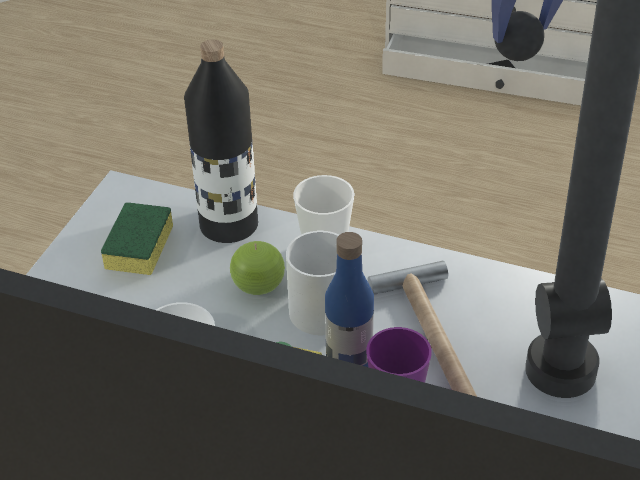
The mug @ (309,288) is at a depth of 144 cm.
The range from the camera to the bottle @ (349,304) is 133 cm.
In terms of distance to the camera, between the spot at (578,323) and the spot at (301,184) the larger belongs to the spot at (301,184).
In camera coordinates, the spot at (370,346) has a depth of 134 cm.
Between the spot at (388,179) and the hammer @ (426,315), the greater distance from the camera belongs to the spot at (388,179).
From the lens, the cup @ (324,201) is about 161 cm away.
